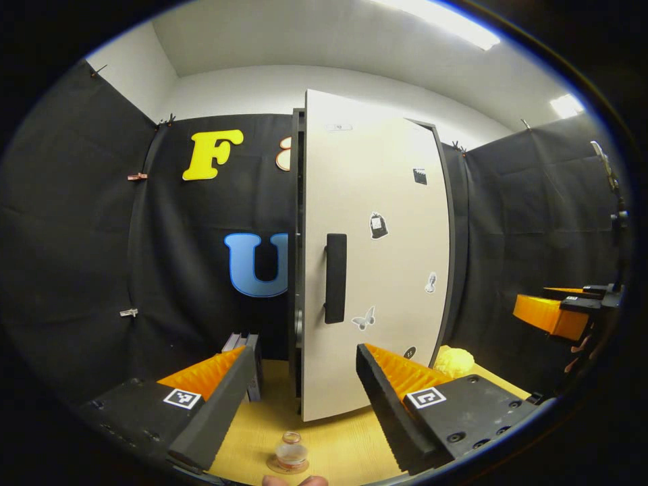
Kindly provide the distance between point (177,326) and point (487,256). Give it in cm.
Roughly 165.3cm.

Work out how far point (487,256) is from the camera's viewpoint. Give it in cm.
Roughly 97.2cm.

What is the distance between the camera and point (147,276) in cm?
Roughly 71.3cm.

